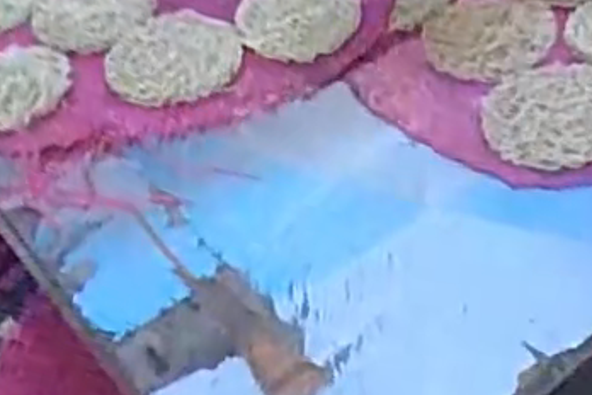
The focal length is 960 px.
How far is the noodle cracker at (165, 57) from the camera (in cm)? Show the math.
Opposite edges: (104, 72), (243, 44)
Real span ~ 8.6 cm
Span in the image = sqrt((243 - 104)**2 + (72 - 44)**2) = 142 px
Depth = focal length * real span / span in the image = 960 * 8.6 / 142 = 58.1 cm
